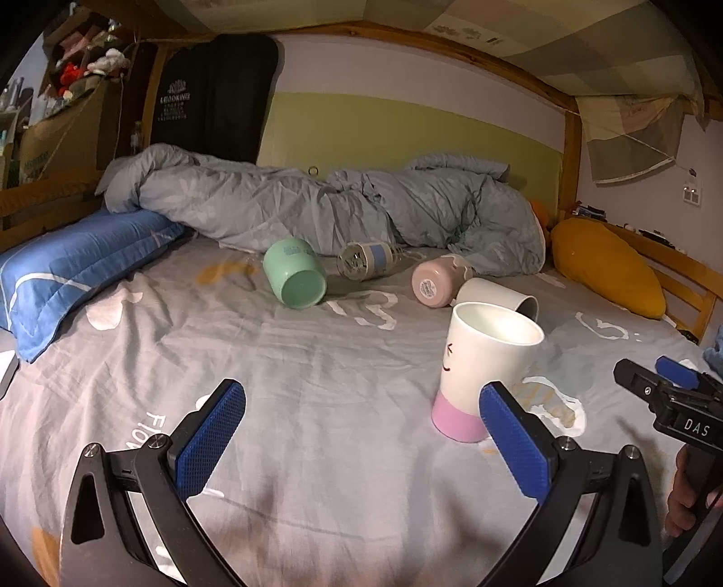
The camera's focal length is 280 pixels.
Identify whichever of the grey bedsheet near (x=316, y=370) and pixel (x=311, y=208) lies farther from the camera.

Pixel (x=311, y=208) lies farther out.

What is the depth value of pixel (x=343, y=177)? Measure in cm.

The camera is 80.1 centimeters from pixel (x=343, y=177).

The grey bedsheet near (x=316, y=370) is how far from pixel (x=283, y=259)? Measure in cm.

Somewhere around 19.2 centimeters.

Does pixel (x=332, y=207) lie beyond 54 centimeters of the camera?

Yes.

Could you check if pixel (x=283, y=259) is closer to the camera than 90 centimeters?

Yes.

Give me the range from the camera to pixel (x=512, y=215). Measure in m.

Depth: 0.846 meters.

